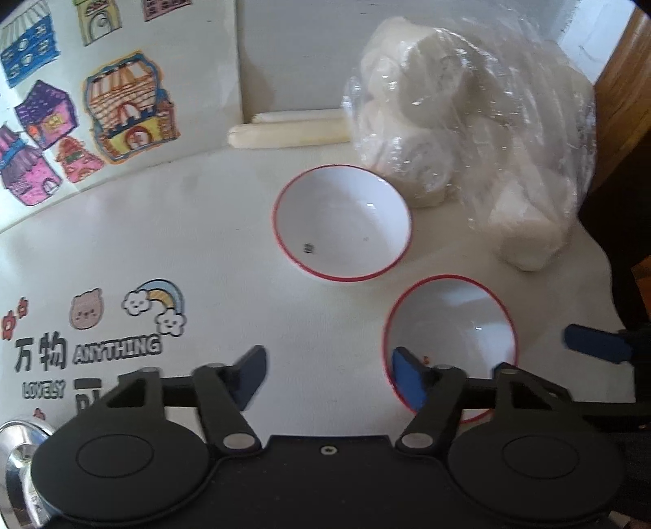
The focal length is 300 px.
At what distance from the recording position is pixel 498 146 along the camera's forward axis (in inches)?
6.43

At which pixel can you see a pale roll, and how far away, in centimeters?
[285, 130], 23.8 centimeters

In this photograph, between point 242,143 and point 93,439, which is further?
point 242,143

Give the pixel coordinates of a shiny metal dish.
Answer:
(16, 456)

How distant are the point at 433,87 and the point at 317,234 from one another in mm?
128

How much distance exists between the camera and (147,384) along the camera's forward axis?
81mm

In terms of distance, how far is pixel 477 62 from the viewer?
0.12 metres

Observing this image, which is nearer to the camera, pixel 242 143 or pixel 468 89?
pixel 468 89

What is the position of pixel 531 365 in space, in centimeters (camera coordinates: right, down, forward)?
(15.6, 6.5, 19.0)

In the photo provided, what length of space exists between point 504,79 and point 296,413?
233mm

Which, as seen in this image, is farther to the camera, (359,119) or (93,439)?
(359,119)

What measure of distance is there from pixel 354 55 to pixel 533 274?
0.24 metres

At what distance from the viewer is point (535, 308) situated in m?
0.21

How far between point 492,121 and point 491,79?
0.104 ft

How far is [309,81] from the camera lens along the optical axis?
222 millimetres

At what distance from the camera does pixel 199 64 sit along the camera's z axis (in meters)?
0.18

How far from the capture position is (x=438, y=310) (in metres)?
0.19

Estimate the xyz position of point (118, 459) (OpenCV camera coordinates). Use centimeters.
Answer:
(-4.3, 3.6, 4.2)

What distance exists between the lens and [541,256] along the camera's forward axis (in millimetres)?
178
